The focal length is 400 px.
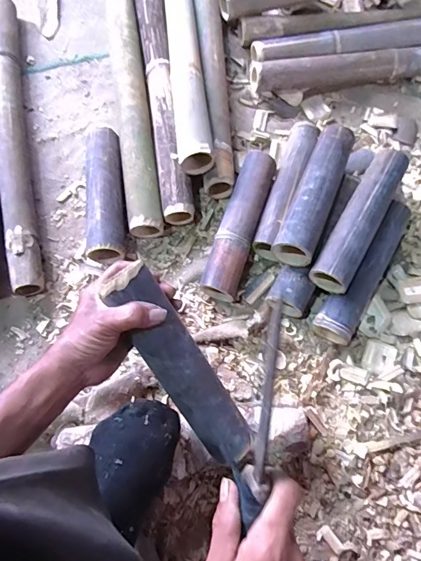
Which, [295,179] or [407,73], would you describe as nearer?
[295,179]

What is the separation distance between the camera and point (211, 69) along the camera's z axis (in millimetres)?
747

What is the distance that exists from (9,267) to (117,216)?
7.18 inches

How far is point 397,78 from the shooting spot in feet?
2.686

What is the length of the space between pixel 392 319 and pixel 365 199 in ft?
0.650

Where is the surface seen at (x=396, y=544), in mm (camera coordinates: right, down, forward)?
(252, 359, 538)

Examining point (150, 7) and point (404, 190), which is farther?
point (150, 7)

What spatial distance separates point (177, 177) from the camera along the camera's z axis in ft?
2.196

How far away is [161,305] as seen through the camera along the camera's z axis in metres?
0.438

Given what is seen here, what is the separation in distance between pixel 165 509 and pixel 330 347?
1.102 feet

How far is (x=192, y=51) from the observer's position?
28.73 inches

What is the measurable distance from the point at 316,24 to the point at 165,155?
0.465 m

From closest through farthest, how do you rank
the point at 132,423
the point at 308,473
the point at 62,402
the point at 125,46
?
1. the point at 62,402
2. the point at 132,423
3. the point at 308,473
4. the point at 125,46

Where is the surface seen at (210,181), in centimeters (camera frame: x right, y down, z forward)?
(0.0, -16.8, 67.0)

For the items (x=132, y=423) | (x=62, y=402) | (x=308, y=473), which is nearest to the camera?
(x=62, y=402)

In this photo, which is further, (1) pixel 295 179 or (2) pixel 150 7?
(2) pixel 150 7

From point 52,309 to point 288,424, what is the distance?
15.67 inches

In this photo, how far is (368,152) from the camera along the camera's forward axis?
0.762 m

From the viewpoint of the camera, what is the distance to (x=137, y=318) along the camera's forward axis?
406mm

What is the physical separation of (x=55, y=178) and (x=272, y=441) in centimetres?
57.4

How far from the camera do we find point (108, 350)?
42.1cm

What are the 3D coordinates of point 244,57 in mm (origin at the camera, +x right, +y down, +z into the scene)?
(72, -470, 834)

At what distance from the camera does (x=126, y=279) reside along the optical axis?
41.9 centimetres
